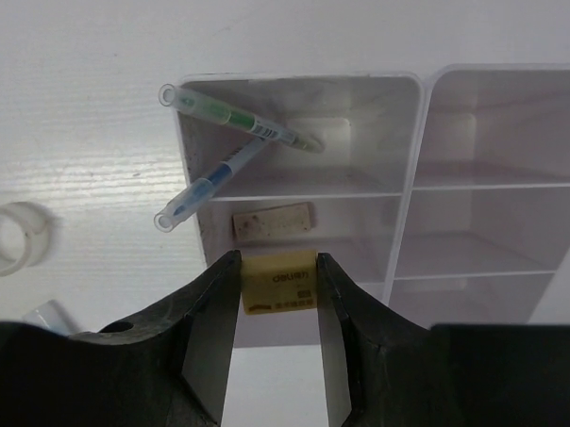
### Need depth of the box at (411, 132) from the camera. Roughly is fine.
15 cm.

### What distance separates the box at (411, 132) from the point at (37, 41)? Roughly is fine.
26 cm.

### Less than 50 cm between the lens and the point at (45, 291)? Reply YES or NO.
YES.

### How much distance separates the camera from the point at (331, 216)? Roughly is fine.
27 cm.

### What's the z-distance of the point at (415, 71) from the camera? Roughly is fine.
26 cm.

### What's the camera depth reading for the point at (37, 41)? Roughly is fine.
25 cm.

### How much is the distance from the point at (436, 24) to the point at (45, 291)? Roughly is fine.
35 cm.

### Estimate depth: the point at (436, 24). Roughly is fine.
26 cm.

